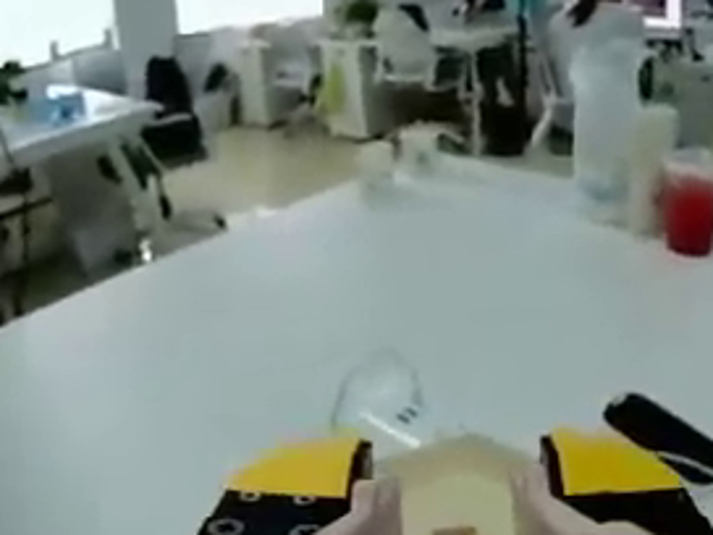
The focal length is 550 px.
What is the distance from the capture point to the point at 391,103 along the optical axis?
3952 mm

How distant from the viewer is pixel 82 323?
64.7cm

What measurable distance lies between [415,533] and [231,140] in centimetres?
454.9

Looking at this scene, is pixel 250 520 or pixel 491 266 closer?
pixel 250 520

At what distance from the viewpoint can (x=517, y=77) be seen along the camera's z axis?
3.700m

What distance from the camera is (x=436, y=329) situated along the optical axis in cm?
57.6

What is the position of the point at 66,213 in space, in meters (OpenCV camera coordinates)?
(-1.460, -0.209, 2.504)

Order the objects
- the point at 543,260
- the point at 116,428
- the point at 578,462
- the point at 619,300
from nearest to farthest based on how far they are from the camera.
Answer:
the point at 578,462 → the point at 116,428 → the point at 619,300 → the point at 543,260

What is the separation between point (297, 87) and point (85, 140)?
2835 mm

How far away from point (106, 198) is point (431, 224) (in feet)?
7.211

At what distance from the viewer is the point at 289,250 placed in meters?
0.785

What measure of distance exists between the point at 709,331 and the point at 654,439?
0.608 feet

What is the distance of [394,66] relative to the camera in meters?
3.461

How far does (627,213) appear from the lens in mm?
708

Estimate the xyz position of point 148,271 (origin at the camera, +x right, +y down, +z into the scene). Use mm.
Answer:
(-303, 14, 767)

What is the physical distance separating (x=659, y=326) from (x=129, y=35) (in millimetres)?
4970

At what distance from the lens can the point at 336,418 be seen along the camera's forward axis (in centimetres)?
47.5

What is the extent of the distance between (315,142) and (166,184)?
1.223 m

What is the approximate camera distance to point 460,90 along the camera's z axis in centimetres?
359.1

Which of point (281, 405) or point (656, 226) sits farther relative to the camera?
point (656, 226)

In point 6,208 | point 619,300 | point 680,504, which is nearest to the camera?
point 680,504

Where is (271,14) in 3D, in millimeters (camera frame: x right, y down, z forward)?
(-938, -2498, 5157)

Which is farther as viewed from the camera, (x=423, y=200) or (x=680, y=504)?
(x=423, y=200)
